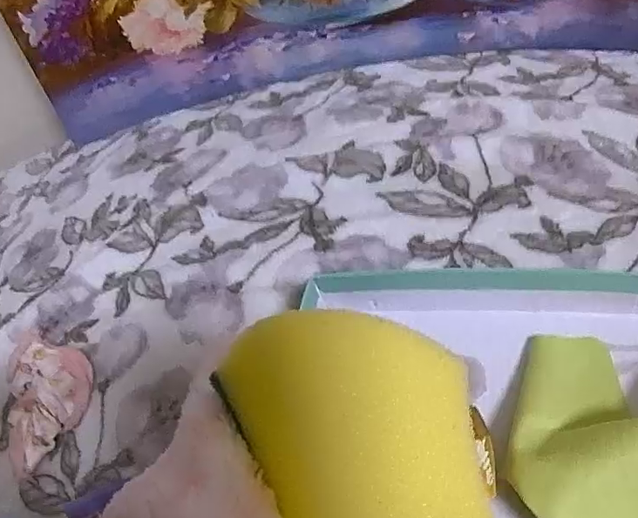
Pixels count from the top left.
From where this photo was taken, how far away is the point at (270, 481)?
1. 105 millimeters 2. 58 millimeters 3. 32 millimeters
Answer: 1
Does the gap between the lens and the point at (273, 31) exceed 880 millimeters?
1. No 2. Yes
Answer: 1
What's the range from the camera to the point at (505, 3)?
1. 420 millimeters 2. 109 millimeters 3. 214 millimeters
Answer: 1
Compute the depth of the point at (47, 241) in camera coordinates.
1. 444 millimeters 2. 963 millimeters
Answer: 1
